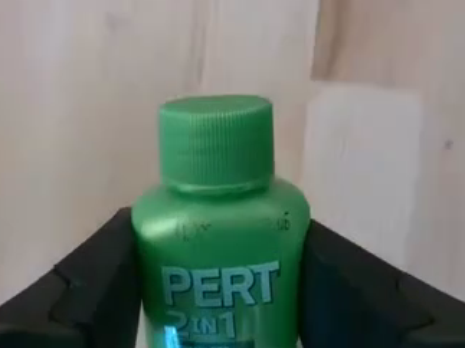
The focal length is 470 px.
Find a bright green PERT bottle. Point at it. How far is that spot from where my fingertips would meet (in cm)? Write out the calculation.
Where the fingertips would meet: at (211, 240), depth ≈ 11.0 cm
Bright green PERT bottle: at (220, 220), depth ≈ 8.5 cm
Ahead = object depth - fingertip depth = 8.5 - 11.0 = -2.5 cm
Right of the fingertips ≈ -0.1 cm
Down from the fingertips ≈ -0.8 cm
Distance = sqrt(ahead^2 + right^2 + down^2) = sqrt((-2.5)^2 + (-0.1)^2 + (-0.8)^2) = 2.6 cm
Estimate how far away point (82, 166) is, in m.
0.16
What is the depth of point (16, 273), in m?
0.16
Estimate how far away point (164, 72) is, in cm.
16.4
